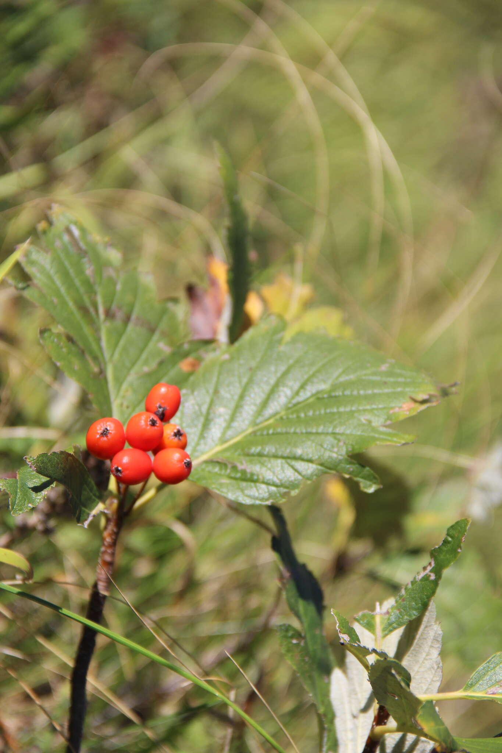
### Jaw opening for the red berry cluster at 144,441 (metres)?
I'd estimate 0.02 m.

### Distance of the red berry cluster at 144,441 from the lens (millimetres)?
It's 222 mm away.

